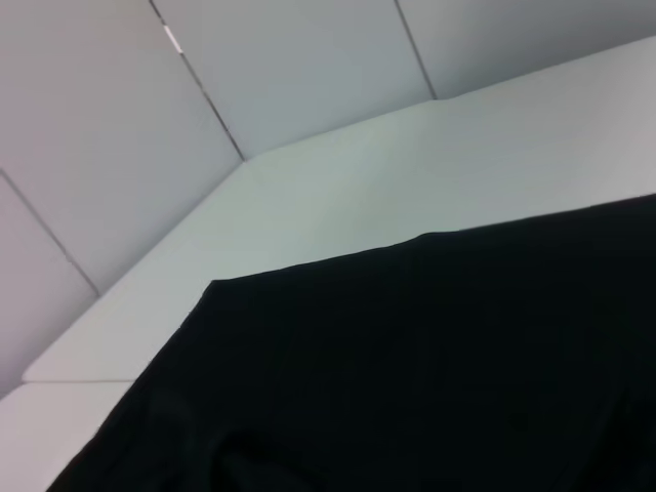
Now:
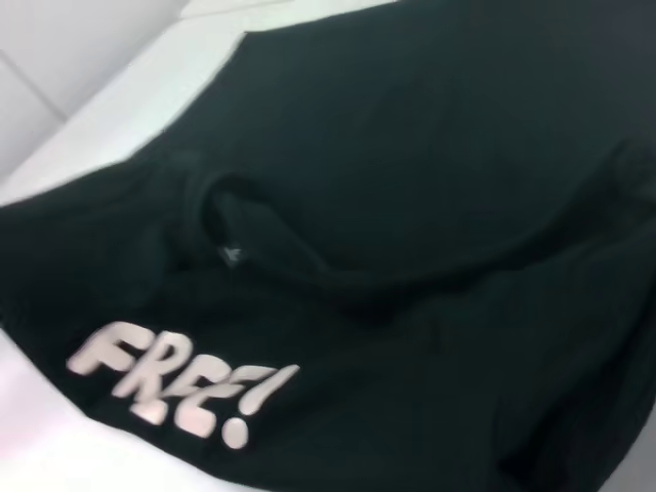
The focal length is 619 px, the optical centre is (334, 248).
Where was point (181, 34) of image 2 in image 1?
[20, 408]
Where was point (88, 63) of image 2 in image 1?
out of view
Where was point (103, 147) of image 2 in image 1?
out of view
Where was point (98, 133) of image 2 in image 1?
out of view
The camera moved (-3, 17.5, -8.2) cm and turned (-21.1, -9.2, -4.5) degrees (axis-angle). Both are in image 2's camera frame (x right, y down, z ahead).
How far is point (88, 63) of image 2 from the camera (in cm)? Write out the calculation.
In image 1: out of view, so can't triangulate
Depth by eye ~ 93.1 cm
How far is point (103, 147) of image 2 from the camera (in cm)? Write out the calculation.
In image 1: out of view, so can't triangulate
Depth by eye ~ 72.2 cm
